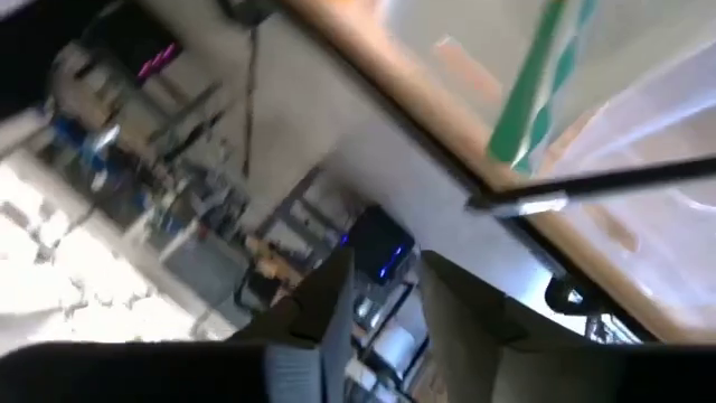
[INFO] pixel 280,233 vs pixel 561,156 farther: Pixel 280,233
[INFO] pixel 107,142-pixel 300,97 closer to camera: Pixel 300,97
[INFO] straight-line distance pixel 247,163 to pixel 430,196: 2.27 m
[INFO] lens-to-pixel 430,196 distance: 2.25 m
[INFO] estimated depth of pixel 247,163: 3.81 m
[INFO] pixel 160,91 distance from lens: 3.04 m
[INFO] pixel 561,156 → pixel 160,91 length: 3.42 m
